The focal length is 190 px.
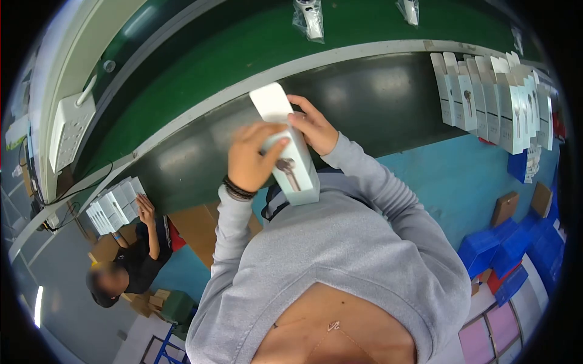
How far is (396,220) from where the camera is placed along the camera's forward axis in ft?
1.02

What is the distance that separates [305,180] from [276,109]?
137 millimetres

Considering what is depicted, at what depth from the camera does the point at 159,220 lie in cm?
106.4

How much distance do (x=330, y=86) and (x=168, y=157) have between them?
24.59 inches

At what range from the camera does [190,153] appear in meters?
0.60

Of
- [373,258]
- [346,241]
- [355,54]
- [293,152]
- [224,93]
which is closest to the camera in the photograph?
[373,258]

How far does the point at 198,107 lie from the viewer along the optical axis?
20.07 inches

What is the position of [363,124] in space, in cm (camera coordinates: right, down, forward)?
(21.9, -17.8, 48.5)

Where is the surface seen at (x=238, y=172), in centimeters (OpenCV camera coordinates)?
(-7.2, -2.1, 27.4)

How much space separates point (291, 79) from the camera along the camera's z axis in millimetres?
459

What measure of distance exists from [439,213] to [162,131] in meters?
2.12

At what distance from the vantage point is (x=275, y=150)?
281 mm

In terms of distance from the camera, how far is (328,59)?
16.14 inches

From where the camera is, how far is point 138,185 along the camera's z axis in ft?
2.24

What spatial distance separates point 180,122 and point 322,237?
58.5cm

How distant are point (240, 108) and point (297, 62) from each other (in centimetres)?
21.3

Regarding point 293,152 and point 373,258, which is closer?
point 373,258

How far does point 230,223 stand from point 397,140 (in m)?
0.51

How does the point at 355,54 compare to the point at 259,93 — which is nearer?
the point at 259,93

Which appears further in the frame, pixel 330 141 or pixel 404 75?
pixel 404 75

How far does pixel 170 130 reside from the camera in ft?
1.81

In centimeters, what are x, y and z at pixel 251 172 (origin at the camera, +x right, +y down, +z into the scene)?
(-5.3, -2.1, 27.8)

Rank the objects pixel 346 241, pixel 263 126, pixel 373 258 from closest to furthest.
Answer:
pixel 373 258 < pixel 346 241 < pixel 263 126
